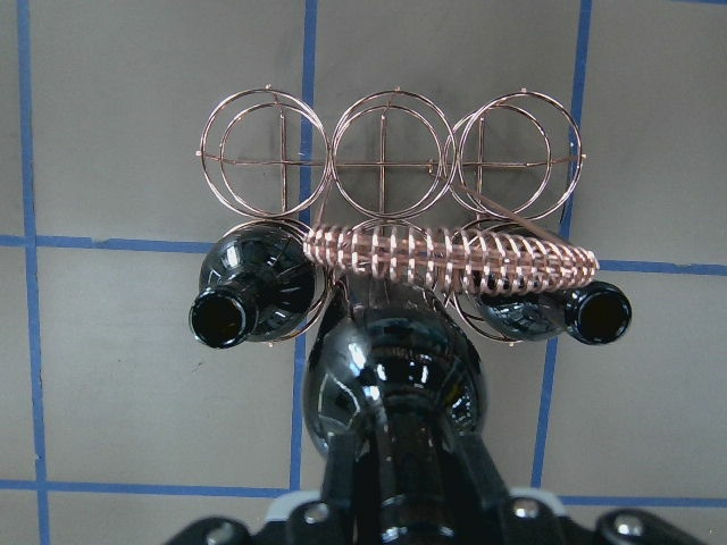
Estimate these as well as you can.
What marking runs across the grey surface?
A grid of blue lines
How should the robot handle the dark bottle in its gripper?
Grip it firmly but gently by the neck and keep it from knocking against the other bottles.
Camera-to-pixel (351, 82) range?
0.458 meters
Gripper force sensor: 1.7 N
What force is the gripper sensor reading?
1.7 N
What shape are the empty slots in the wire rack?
Round, like rings
